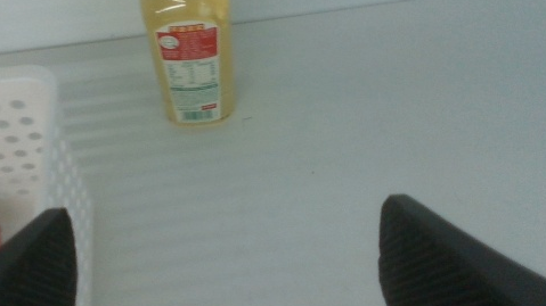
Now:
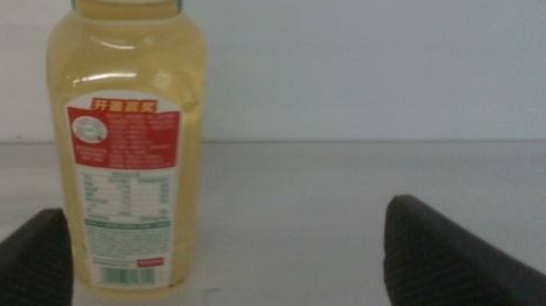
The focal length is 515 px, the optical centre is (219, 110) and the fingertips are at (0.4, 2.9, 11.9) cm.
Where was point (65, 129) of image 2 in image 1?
[155, 43]
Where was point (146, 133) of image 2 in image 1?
[199, 40]
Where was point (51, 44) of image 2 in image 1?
out of view
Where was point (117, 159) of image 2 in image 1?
[185, 55]
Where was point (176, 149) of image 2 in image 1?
[216, 46]
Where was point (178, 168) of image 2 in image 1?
[219, 56]
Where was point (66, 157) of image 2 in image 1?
[157, 57]
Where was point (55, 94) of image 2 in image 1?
[148, 26]
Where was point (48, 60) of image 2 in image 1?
[141, 4]
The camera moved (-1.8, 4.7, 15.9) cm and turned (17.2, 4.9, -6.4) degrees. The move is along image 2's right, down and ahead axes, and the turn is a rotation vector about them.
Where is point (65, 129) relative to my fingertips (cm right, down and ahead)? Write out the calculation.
Match in image 1: (155, 43)
Lens distortion: small
With the camera's turn undone = (155, 43) rotated by (-17.2, -4.9, 6.4) degrees = (108, 189)
Parallax in y = 189 - 129 = 60 px
Pixels from centre = 189 - 110 = 79 px
Depth = (focal length * move down - pixels from centre * move ahead) / parallax = (515 * 4.7 - 79 * 15.9) / 60 = (2420.5 - 1256.1) / 60 = 1164.4 / 60 = 19.4 cm
Right of the camera = (x - centre x) * depth / focal length = (65 - 219) * 19.4 / 515 = -5.8 cm
Down from the camera = (y - centre y) * depth / focal length = (129 - 110) * 19.4 / 515 = 0.7 cm
Offset = (right, down, depth) - fingertips = (-5.8, 0.7, 19.4) - (0.4, 2.9, 11.9) = (-6.2, -2.2, 7.5) cm
Would closing now pinch that exact spot? no
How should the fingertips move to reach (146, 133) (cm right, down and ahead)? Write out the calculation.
Match in image 1: (199, 40)
Lens distortion: small
With the camera's turn undone = (199, 40) rotated by (-17.2, -4.9, 6.4) degrees = (154, 191)
Parallax in y = 191 - 133 = 58 px
Pixels from centre = 191 - 110 = 81 px
Depth = (focal length * move down - pixels from centre * move ahead) / parallax = (515 * 4.7 - 81 * 15.9) / 58 = (2420.5 - 1287.9) / 58 = 1132.6 / 58 = 19.5 cm
Right of the camera = (x - centre x) * depth / focal length = (146 - 219) * 19.5 / 515 = -2.8 cm
Down from the camera = (y - centre y) * depth / focal length = (133 - 110) * 19.5 / 515 = 0.9 cm
Offset = (right, down, depth) - fingertips = (-2.8, 0.9, 19.5) - (0.4, 2.9, 11.9) = (-3.2, -2.0, 7.6) cm
Would closing now pinch that exact spot? no
